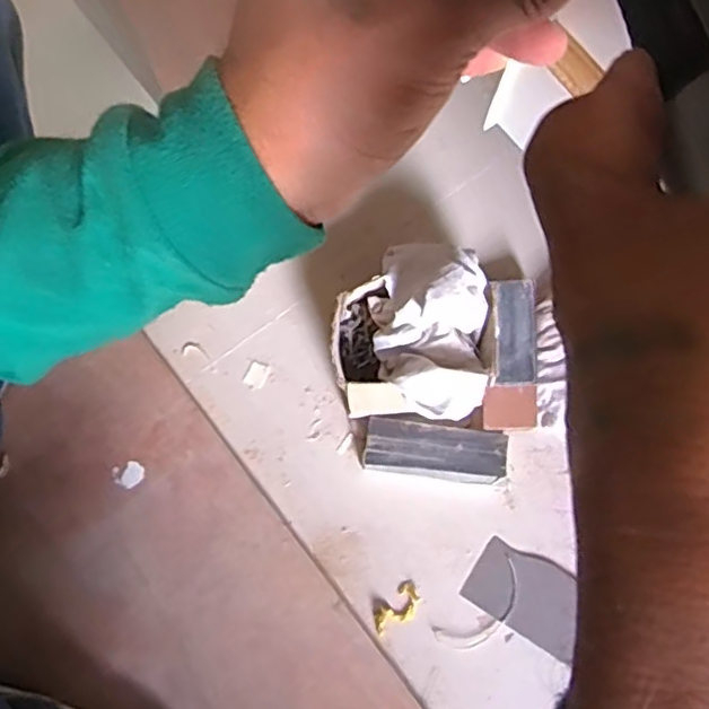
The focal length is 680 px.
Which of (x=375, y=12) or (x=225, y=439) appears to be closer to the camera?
(x=375, y=12)

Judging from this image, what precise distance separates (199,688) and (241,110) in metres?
0.56

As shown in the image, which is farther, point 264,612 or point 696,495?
point 264,612

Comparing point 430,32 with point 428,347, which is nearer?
point 430,32

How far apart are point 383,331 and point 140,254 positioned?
0.43m

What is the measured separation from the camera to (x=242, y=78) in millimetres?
192

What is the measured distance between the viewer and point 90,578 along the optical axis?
0.62 metres

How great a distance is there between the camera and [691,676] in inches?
3.80

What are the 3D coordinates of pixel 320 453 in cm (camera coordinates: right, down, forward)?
(-3.4, 9.7, 66.7)

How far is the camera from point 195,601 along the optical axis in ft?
2.02

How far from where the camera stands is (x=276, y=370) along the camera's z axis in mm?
683

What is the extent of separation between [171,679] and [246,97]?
0.56 metres

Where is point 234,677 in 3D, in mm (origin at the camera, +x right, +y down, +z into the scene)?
(-108, 291, 611)

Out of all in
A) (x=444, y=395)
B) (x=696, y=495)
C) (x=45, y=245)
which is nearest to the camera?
(x=696, y=495)

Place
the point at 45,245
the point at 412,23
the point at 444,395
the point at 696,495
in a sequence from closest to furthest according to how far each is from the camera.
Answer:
the point at 696,495, the point at 412,23, the point at 45,245, the point at 444,395

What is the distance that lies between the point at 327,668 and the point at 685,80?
1.943 feet

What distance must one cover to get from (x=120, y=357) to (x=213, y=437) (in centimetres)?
12.3

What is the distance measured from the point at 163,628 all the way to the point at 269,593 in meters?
0.10

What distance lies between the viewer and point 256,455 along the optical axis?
66.4cm

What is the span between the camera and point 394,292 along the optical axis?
625 millimetres

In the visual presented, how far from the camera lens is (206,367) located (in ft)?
2.24

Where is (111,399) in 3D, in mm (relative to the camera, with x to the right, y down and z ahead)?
(-237, 43, 661)

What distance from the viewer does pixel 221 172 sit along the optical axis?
0.20m
